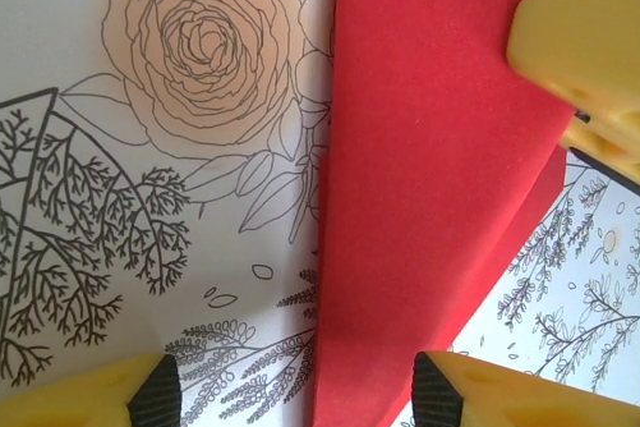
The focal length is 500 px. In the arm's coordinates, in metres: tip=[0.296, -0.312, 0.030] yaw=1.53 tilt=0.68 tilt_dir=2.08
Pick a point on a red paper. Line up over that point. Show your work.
Red paper: at (445, 138)
Spot straight below the gripper: (256, 346)
Gap right in the image ≈ 0.035 m
Gap up in the image ≈ 0.042 m
Image right, in the arm's axes = (cos(yaw), sin(yaw)) = (cos(1.53), sin(1.53)) = (0.041, 0.999)
Image up, in the arm's axes = (-sin(yaw), cos(yaw)) = (-0.999, 0.041)
Move = gap right × image right + gap up × image up = 0.035 × (0.041, 0.999) + 0.042 × (-0.999, 0.041) = (-0.041, 0.037) m
New position = tip + move = (0.296, -0.312) + (-0.041, 0.037) = (0.255, -0.275) m
Length of the move = √((-0.041)² + 0.037²) = 0.055 m
Already lined up (within 0.02 m)? 0.055 ≥ 0.02, so no
